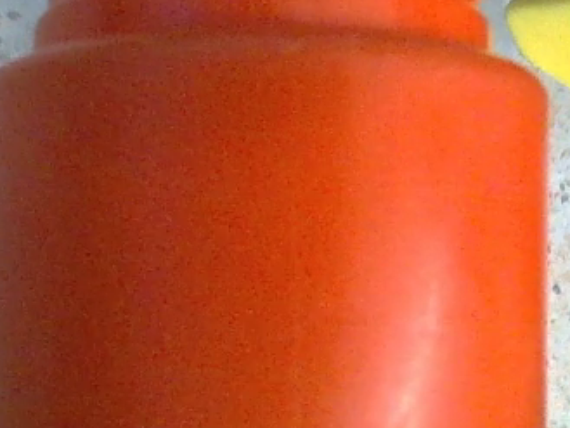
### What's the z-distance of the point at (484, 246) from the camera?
Depth: 5.5 cm.

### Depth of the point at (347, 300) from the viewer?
Looks like 5.0 cm.

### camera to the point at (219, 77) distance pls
The point at (219, 77) sits about 4.8 cm away.

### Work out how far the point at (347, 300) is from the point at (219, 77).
It comes to 1.9 cm.

